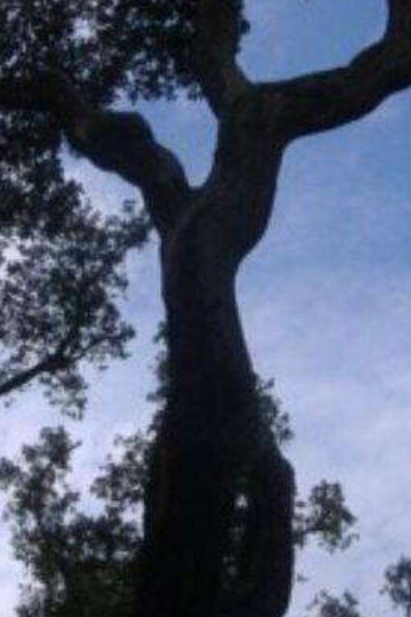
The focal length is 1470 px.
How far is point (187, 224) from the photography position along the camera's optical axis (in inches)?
438

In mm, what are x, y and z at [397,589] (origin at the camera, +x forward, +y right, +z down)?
(31001, 4015, 5874)

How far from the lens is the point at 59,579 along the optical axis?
21.9 m

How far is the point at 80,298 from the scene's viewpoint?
72.1 ft

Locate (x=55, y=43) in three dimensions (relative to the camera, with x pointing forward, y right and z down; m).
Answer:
(17.41, -1.80, -3.17)

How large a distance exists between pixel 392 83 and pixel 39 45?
6.07 m

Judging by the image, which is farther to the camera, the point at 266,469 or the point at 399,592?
the point at 399,592

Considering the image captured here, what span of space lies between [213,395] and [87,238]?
11.5 m

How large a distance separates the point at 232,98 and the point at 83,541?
423 inches

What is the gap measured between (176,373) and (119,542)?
35.2 feet

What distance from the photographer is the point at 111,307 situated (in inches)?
880

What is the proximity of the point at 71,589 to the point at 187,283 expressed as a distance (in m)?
11.2

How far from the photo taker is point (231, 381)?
34.1ft

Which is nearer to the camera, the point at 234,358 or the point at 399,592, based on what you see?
the point at 234,358

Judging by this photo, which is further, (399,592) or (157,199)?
(399,592)

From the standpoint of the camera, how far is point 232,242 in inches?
437

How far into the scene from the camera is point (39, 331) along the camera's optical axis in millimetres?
21979

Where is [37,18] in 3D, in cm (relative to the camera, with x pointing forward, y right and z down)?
(1730, -200, -345)

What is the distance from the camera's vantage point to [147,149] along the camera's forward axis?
12099mm

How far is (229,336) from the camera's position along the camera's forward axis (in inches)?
416

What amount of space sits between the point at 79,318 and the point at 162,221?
1041 centimetres
